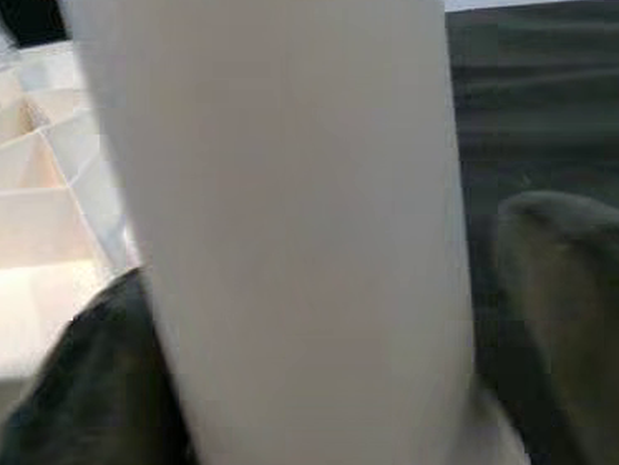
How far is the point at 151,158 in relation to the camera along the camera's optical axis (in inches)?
2.35

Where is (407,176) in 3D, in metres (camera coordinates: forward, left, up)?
(0.062, -0.009, 0.005)

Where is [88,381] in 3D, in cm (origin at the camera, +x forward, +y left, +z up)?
(6.6, 2.1, -1.4)

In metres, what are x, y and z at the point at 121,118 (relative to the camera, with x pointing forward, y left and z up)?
(0.059, 0.017, 0.010)

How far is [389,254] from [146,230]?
0.075 ft

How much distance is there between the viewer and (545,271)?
0.259ft

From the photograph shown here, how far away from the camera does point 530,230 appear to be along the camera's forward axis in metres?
0.08

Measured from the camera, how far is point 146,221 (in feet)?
0.21

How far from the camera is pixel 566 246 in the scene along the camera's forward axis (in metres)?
0.08

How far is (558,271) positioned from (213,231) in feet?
0.13

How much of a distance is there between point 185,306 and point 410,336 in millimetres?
22

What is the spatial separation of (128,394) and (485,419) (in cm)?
4.2

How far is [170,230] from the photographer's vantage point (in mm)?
62

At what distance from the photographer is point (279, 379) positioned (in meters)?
0.07

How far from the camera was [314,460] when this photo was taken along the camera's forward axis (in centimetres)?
7.1

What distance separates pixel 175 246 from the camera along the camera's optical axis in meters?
0.06

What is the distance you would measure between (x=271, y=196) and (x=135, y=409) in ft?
0.08
